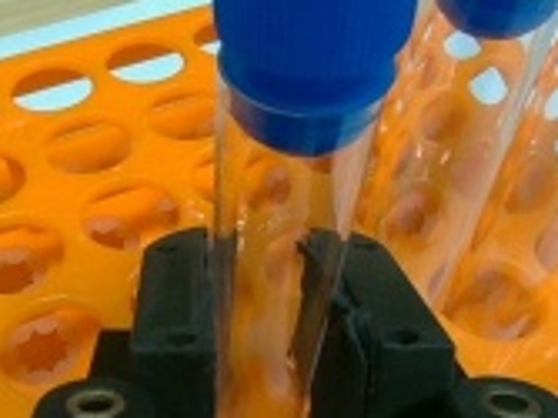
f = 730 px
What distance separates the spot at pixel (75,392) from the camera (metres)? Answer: Around 0.069 metres
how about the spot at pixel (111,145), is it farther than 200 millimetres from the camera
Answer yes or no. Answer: No
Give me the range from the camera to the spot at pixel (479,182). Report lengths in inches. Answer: Around 3.5 inches
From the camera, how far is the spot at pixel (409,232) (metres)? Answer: Around 0.093 metres
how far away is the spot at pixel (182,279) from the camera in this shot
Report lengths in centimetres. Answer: Around 8.4 centimetres
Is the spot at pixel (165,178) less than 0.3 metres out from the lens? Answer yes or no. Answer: Yes
